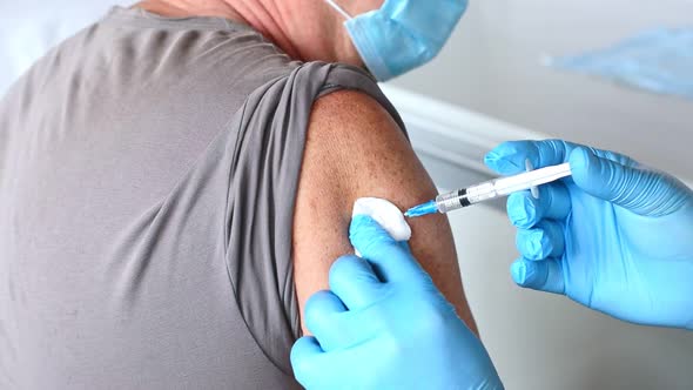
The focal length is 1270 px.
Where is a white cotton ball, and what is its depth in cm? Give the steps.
Pixel: (384, 216)
Edge pixels: (357, 200), (410, 234)
Size in the image = sqrt((410 - 357)^2 + (234 - 200)^2) = 63 px
True size: about 4.3 cm
Distance from the camera = focal length * true size / size in the image = 1270 * 4.3 / 63 = 86.7 cm
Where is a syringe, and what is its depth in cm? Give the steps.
Pixel: (490, 190)
Edge pixels: (404, 214), (570, 168)
Size in the image = sqrt((570 - 404)^2 + (214 - 168)^2) = 172 px
True size: about 12.0 cm
Distance from the camera = focal length * true size / size in the image = 1270 * 12.0 / 172 = 88.6 cm
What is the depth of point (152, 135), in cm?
89.7
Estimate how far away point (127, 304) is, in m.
0.89
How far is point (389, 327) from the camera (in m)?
0.82
